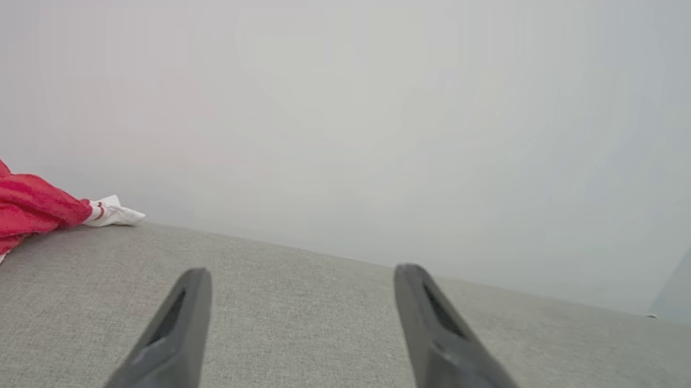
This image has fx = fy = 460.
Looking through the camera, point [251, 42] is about 0.548 meters away.
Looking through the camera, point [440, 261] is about 0.696 meters away.
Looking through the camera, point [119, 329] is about 0.299 meters away.
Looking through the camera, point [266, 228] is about 0.636 meters away.
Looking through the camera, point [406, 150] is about 0.627 meters away.
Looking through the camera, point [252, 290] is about 0.381 meters away.
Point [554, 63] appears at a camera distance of 0.617 meters.
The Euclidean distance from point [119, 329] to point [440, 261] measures 0.495 meters.
